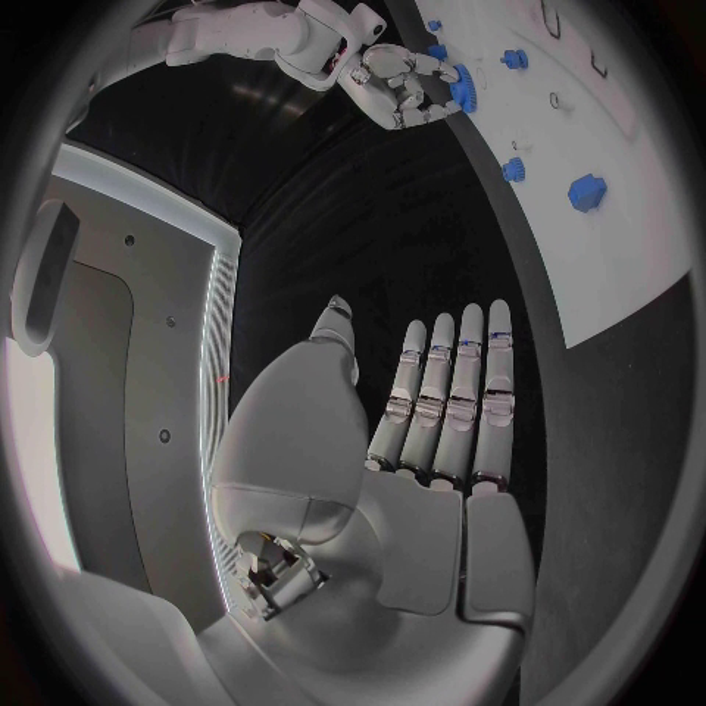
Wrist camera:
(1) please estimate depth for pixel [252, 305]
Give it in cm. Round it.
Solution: The depth is 120cm.
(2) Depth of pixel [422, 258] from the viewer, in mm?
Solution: Pixel [422, 258] sits about 598mm away.
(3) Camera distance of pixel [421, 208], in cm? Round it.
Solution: Roughly 61cm from the viewpoint.
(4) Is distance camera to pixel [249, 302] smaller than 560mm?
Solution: No.
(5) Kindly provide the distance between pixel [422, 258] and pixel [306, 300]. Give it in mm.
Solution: 529mm
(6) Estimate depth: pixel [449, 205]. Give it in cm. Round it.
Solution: Looks like 56cm.
